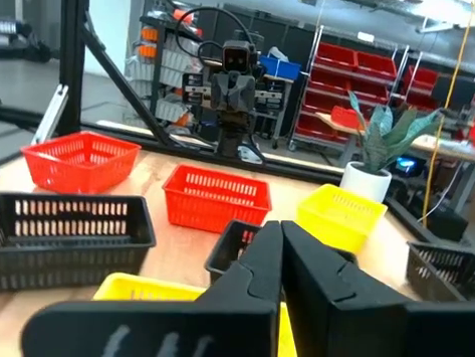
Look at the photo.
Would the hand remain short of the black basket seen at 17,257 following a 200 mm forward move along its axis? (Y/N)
N
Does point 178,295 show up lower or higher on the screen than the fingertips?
lower
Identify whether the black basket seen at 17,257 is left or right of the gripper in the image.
left
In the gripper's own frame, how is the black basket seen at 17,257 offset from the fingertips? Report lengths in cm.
19.9 to the left, 9.8 down and 13.0 forward
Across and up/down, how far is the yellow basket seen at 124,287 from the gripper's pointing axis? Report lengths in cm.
10.7 to the left and 11.2 down
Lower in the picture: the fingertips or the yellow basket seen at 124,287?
the yellow basket seen at 124,287
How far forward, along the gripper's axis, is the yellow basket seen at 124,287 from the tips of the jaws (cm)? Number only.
11.2
